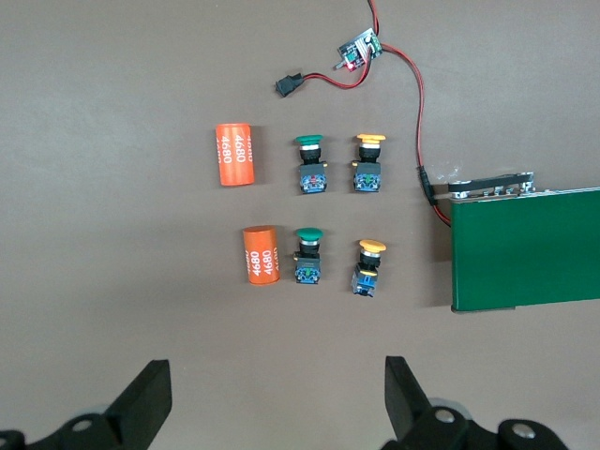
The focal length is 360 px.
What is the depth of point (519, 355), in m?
0.58
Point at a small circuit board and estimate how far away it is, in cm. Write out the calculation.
Location: (354, 51)
Opposite edges: (336, 64), (378, 39)
Size in pixels = √((378 − 336)² + (64 − 39)²) = 49 px
Physical size ≈ 6.2 cm
Depth = focal length × physical size / size in pixels = 360 × 6.2 / 49 = 45.6 cm
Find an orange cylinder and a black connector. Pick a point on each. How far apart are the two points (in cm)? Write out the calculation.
Orange cylinder: at (234, 141), depth ≈ 47.5 cm
Black connector: at (286, 84), depth ≈ 48.9 cm
Gap across the image ≈ 10.4 cm
Depth gap = 48.9 − 47.5 = 1.4 cm
Distance = √(gap across the image² + depth gap²) = √(10.4² + 1.4²) = 10.5 cm
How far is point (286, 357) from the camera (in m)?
0.59
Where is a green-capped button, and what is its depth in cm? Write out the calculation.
Location: (309, 234)
Opposite edges: (297, 234), (322, 234)
Size in pixels = 322 − 297 = 25 px
Physical size ≈ 3.6 cm
Depth = focal length × physical size / size in pixels = 360 × 3.6 / 25 = 51.8 cm
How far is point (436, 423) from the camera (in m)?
0.10
